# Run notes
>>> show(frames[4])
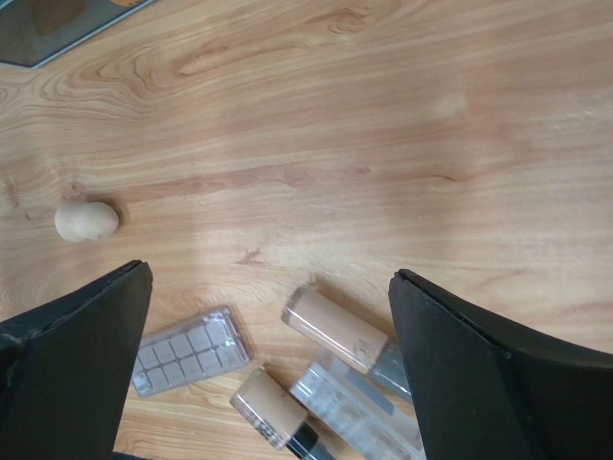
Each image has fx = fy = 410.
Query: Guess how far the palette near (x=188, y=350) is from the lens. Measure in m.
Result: 0.348 meters.
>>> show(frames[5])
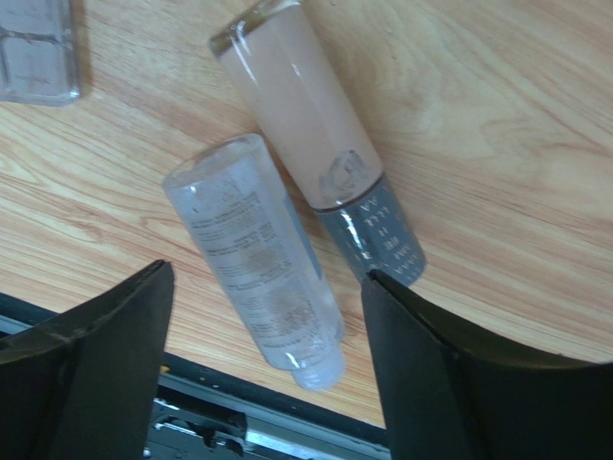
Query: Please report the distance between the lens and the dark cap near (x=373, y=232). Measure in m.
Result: 0.156 meters.
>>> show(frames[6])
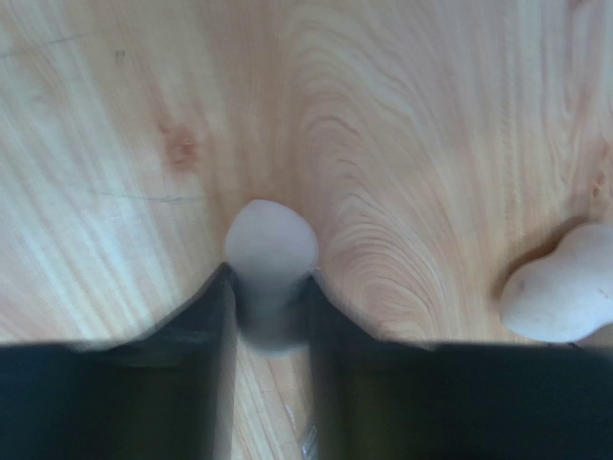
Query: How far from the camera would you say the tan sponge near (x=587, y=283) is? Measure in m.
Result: 0.155 meters.
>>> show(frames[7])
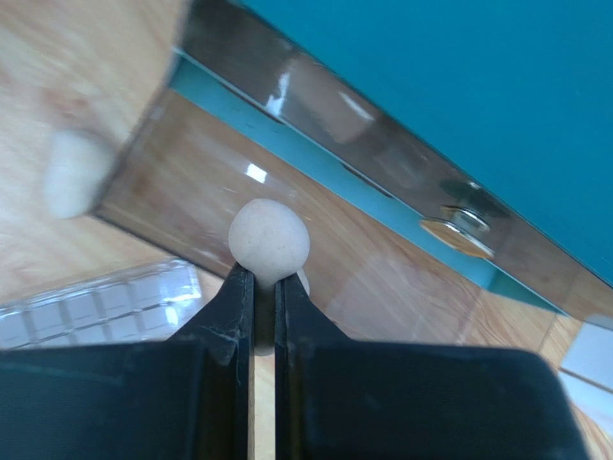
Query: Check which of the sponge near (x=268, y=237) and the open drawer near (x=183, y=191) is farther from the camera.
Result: The open drawer.
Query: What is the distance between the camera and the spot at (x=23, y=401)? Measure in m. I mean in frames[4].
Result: 0.071 meters.
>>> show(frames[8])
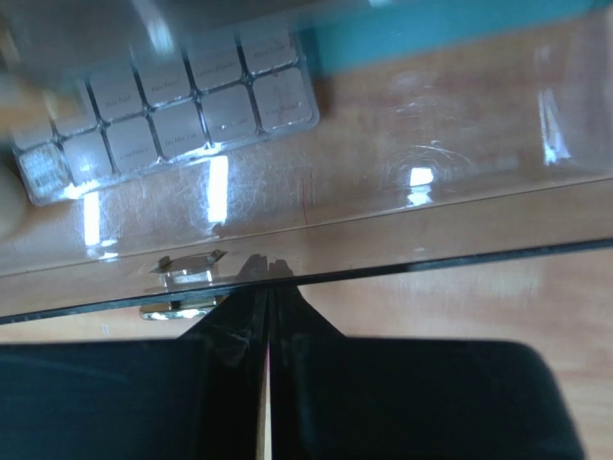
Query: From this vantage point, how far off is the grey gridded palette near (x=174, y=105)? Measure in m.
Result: 0.173 meters.
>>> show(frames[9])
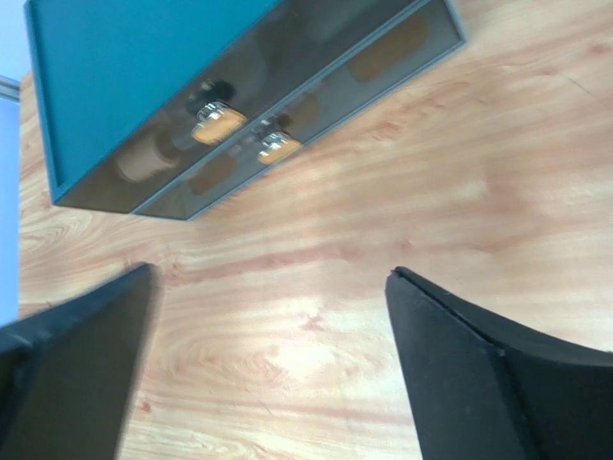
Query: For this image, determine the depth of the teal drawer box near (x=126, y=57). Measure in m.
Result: 0.302 meters.
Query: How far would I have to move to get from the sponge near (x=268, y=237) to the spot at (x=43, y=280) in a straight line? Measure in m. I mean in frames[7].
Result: 0.206 meters.
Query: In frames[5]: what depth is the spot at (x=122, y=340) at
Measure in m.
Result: 0.096 meters.
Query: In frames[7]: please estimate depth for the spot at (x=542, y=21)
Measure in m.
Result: 0.180 meters.
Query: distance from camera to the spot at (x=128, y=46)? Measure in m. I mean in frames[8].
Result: 0.165 meters.
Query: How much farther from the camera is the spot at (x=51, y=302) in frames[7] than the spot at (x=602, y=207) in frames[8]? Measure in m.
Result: 0.080 meters.
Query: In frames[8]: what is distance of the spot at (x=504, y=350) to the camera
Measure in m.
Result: 0.036 meters.
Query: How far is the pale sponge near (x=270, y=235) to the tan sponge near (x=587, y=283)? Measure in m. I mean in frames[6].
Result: 0.114 meters.
